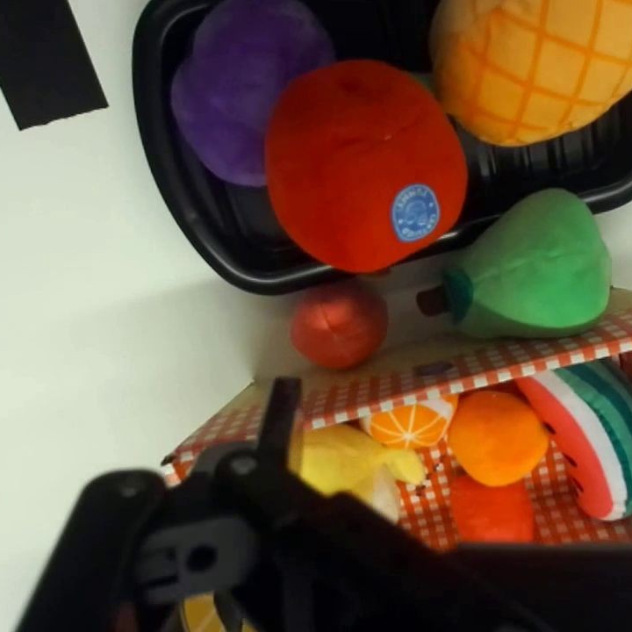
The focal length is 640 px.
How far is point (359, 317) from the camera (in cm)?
32.7
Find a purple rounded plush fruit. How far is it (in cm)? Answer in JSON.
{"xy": [243, 97], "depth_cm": 26.4}
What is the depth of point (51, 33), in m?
0.318
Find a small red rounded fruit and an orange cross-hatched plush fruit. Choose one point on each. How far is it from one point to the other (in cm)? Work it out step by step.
Small red rounded fruit: pixel (339, 325), depth ≈ 32.2 cm
Orange cross-hatched plush fruit: pixel (551, 66), depth ≈ 23.9 cm
Offset in the image plane ≈ 12.6 cm
Depth offset = 32.2 − 23.9 = 8.3 cm
Straight-line distance = √(offset in the image plane² + depth offset²) = √(12.6² + 8.3²) = 15.1 cm
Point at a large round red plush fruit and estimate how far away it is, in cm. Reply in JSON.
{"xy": [354, 168], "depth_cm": 22.2}
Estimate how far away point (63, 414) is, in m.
0.405
